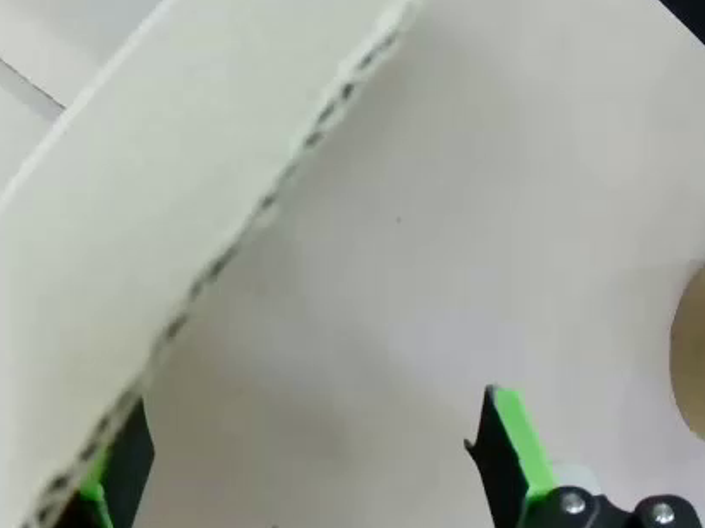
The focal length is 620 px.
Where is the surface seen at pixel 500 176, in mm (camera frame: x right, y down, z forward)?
(71, -41, 285)

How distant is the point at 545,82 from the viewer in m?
0.30

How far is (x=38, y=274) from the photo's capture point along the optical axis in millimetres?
135

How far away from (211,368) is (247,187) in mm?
133

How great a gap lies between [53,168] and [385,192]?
15.7cm

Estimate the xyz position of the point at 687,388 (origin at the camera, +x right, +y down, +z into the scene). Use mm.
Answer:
(177, 67, 285)

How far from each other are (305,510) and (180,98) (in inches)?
7.16

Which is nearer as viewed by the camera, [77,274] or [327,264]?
[77,274]

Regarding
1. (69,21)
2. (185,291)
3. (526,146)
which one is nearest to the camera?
(185,291)

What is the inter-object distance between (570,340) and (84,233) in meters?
0.23

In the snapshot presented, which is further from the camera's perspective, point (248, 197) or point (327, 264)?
point (327, 264)

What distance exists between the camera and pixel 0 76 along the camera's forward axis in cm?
23.8

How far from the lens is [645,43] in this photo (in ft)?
1.04

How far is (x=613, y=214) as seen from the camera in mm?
297

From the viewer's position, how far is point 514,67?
0.965 feet

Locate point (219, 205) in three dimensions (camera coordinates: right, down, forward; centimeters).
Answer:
(-3.0, -1.3, 13.4)

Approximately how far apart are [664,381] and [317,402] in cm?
18.7

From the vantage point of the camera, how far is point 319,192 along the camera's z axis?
0.27m

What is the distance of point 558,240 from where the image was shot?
0.29 m

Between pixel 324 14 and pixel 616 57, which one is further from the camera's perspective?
pixel 616 57

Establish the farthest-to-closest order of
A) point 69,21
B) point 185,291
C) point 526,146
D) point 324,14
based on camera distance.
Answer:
point 526,146 → point 69,21 → point 324,14 → point 185,291

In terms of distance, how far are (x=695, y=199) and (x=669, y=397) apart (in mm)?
111

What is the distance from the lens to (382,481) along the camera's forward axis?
257mm
